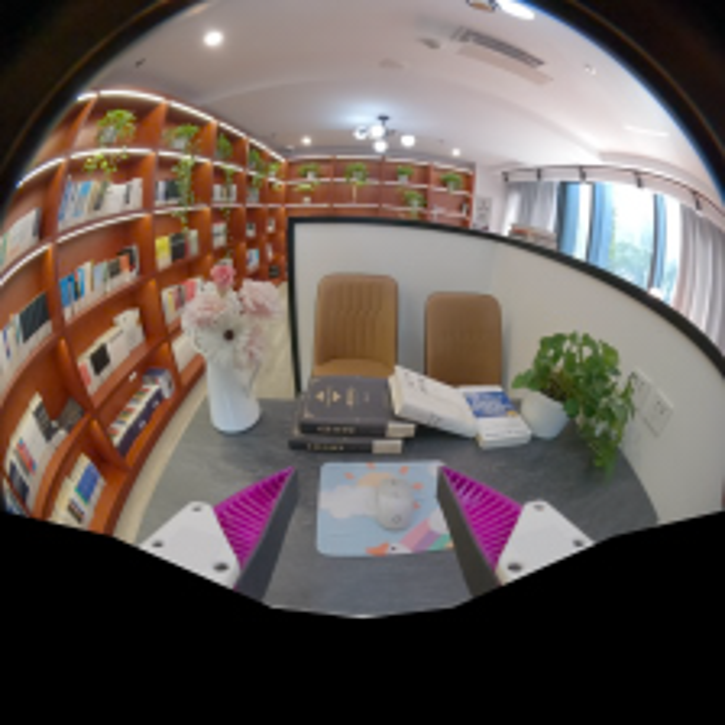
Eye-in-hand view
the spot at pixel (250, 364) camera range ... 49 centimetres
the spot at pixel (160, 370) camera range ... 165 centimetres
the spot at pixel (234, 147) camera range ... 213 centimetres
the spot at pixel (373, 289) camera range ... 137 centimetres
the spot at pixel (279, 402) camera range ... 70 centimetres
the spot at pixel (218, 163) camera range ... 180 centimetres
